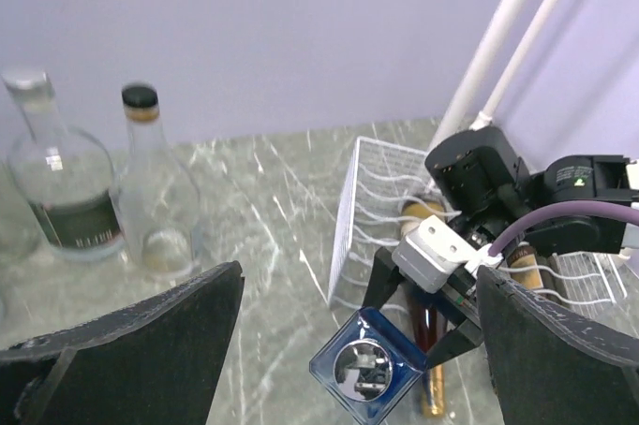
Query: Is the gap between the fingertips and the bottle seen at (59, 158) smaller than 0.6 metres? Reply YES or NO.
Result: YES.
